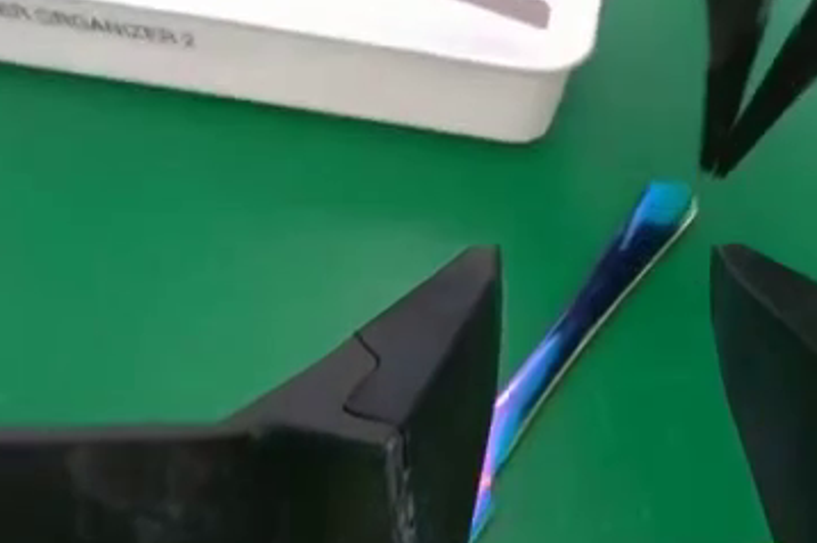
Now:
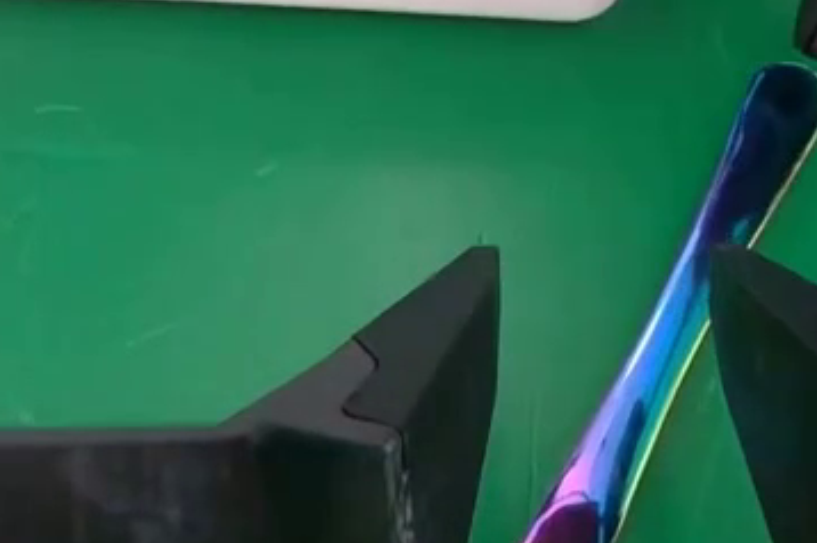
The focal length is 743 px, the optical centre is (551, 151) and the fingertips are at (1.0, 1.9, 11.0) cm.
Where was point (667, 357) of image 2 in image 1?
[547, 375]
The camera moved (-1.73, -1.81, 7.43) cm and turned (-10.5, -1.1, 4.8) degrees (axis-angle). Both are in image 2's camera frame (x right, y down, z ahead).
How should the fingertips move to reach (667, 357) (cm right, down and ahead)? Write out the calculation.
Match in image 1: (547, 375)
Lens distortion: small
Corrected for the turn = (547, 375) rotated by (10.5, 1.1, -4.8) degrees = (574, 232)
Parallax in y = 232 − 357 = -125 px
Pixels from centre = 232 − 151 = 81 px
Depth = (focal length × move down − pixels from centre × move ahead) / parallax = (743 × (-1.81) − 81 × 7.43) / (-125) = (-1344.83 − 601.83) / (-125) = -1946.66 / (-125) = 15.6 cm
Right of the camera = (x − centre x) × depth / focal length = (667 − 551) × 15.6 / 743 = 2.4 cm
Down from the camera = (y − centre y) × depth / focal length = (357 − 151) × 15.6 / 743 = 4.3 cm
From the fingertips = (right, down, depth) − fingertips = (2.4, 4.3, 15.6) − (1.0, 1.9, 11.0) = (1.4, 2.4, 4.6) cm
Between the fingers? no
